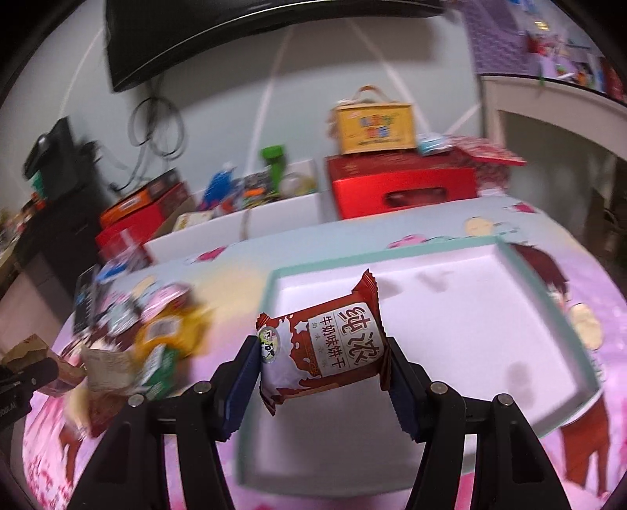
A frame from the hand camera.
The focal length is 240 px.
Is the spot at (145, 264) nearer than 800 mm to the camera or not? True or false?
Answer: True
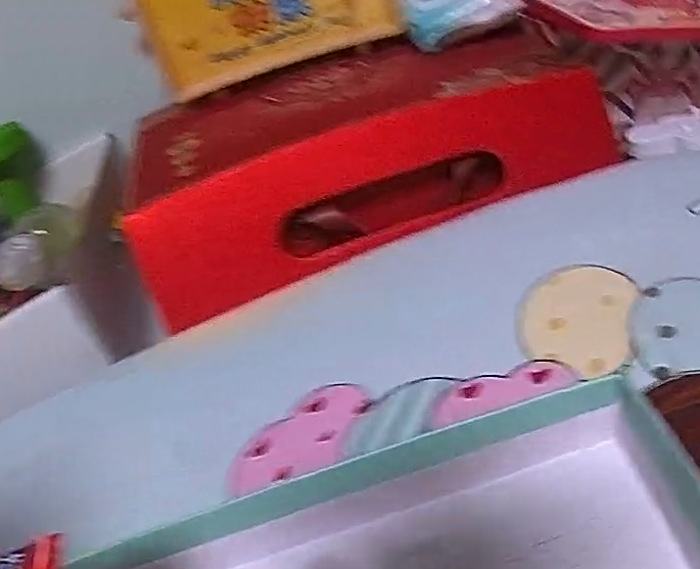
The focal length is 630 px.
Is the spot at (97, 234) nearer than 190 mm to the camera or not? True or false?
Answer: False
